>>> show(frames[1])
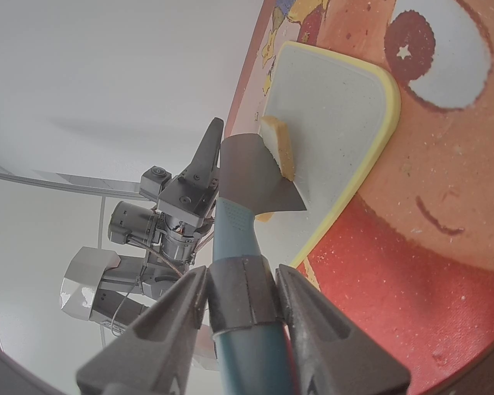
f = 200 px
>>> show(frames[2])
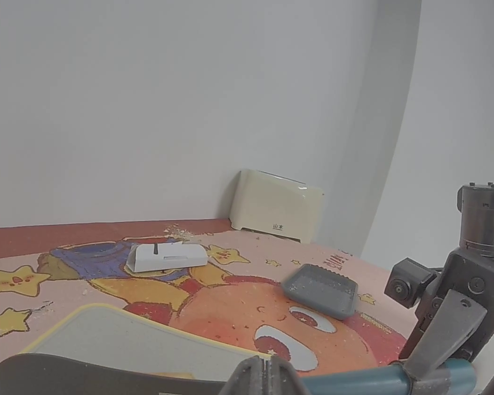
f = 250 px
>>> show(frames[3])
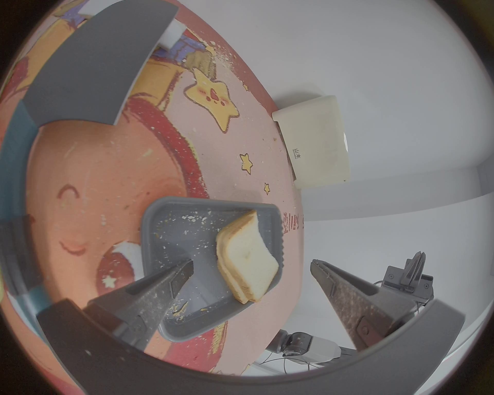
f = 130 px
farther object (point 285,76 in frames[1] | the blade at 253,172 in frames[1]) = point 285,76 in frames[1]
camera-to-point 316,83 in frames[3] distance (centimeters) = 32
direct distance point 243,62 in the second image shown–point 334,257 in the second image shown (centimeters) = 56
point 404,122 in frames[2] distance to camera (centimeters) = 112
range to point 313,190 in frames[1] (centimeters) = 14
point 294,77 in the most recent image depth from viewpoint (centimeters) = 30
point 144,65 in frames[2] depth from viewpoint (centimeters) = 41
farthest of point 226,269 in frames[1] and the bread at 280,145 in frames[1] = bread at 280,145 in frames[1]
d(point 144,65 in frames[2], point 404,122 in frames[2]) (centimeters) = 124
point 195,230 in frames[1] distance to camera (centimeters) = 24
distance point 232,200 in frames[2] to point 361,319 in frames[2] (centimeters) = 50
